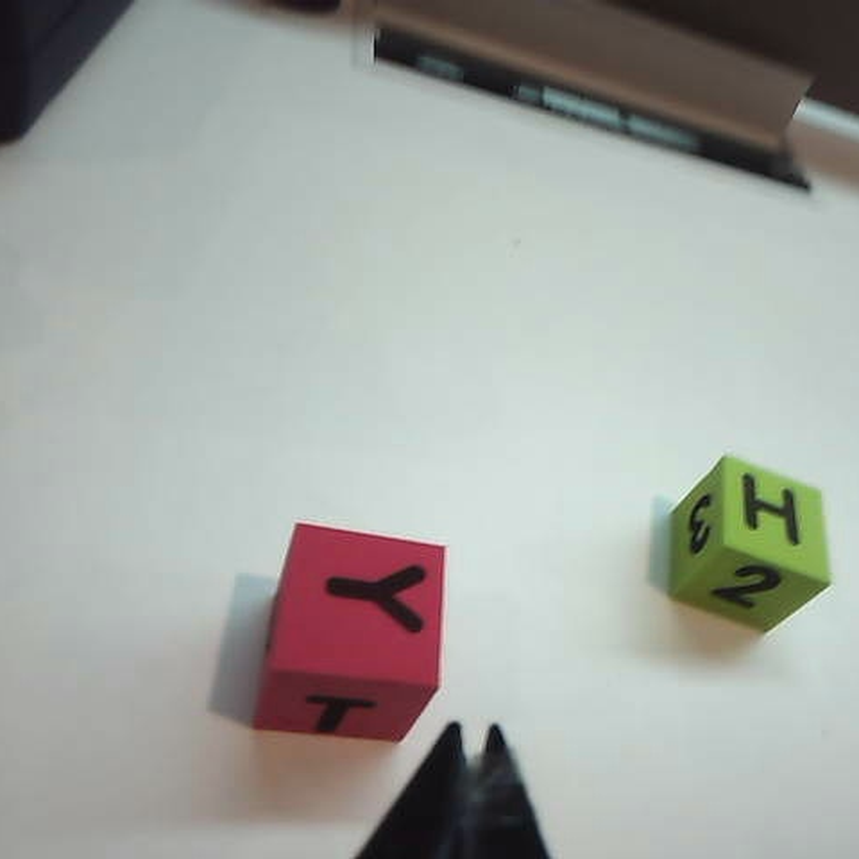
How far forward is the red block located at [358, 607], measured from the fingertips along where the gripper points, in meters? The red block located at [358, 607]: 0.129 metres.
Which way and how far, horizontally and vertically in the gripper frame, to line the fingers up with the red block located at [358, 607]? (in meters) The alignment correction needed for the red block located at [358, 607] in the gripper frame is 0.051 metres to the left and 0.090 metres down.
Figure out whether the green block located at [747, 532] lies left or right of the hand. The green block located at [747, 532]? right.
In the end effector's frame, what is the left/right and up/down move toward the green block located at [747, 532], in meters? It's 0.089 metres to the right and 0.121 metres down in the gripper's frame.
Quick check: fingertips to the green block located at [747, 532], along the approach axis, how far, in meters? 0.212 metres along the approach axis.
